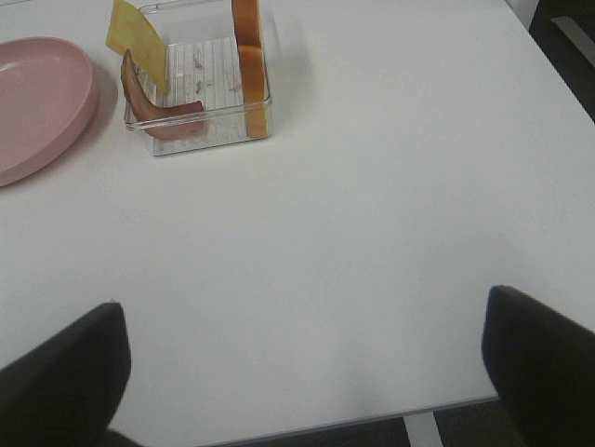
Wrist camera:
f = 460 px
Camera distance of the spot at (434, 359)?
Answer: It's 31.9 centimeters away.
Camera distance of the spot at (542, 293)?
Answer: It's 33.7 centimeters away.
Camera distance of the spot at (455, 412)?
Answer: It's 30.7 centimeters away.
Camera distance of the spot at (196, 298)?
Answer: It's 36.2 centimeters away.
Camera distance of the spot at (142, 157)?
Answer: It's 45.4 centimeters away.
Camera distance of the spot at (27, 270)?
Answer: It's 39.3 centimeters away.
